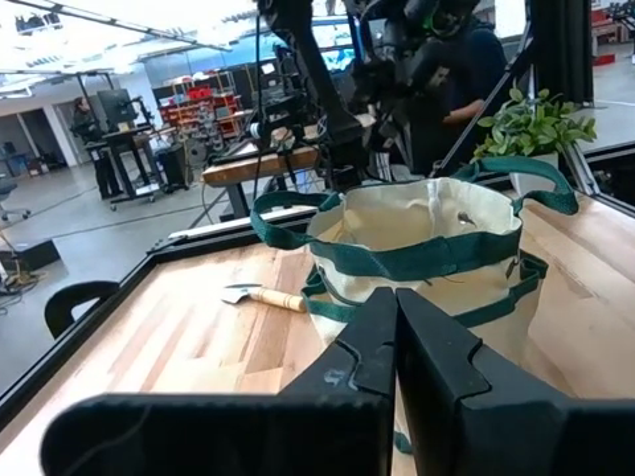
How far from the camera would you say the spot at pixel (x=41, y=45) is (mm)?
about 4663mm

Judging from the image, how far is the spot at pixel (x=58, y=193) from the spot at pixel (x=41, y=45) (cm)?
about 158.2cm

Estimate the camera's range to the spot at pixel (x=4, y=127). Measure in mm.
about 4970mm

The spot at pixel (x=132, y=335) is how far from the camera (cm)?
about 58.3cm

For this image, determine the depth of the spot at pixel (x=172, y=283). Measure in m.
about 0.729m

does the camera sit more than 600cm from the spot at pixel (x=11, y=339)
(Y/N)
N

